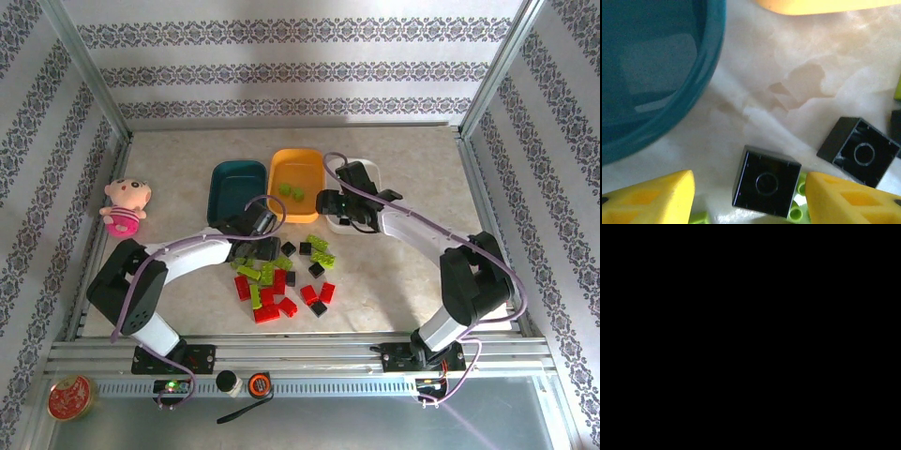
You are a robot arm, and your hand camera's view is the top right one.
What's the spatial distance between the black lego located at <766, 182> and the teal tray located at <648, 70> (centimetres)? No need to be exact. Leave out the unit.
10
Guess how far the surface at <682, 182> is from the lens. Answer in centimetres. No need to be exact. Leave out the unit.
8
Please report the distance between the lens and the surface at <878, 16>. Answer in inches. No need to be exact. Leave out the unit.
5
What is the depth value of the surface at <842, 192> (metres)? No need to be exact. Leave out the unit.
0.07
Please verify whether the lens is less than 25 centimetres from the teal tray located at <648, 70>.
Yes.
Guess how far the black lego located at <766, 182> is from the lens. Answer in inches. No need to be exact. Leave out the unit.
4
